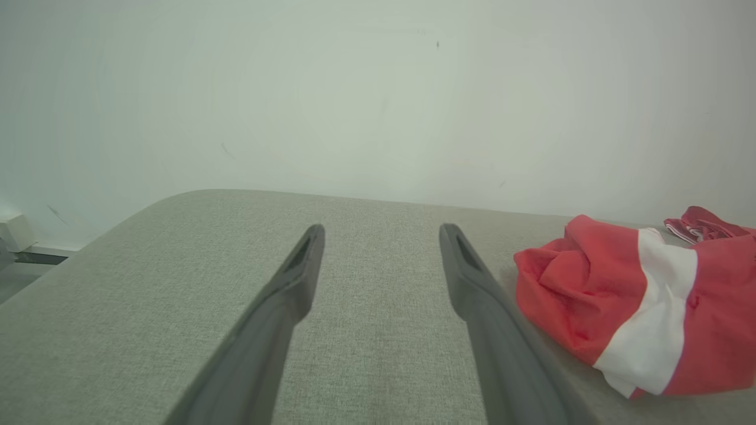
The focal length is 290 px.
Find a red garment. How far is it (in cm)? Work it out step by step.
Pixel: (639, 301)
Edge pixels: (635, 229), (635, 394)
Apparent size = 394 - 229 = 165 px
Real size ≈ 12.4 cm
Distance from the camera = focal length · real size / apparent size = 290 · 12.4 / 165 = 21.8 cm
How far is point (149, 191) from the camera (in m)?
0.624
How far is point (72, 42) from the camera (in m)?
0.495
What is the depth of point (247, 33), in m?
0.493
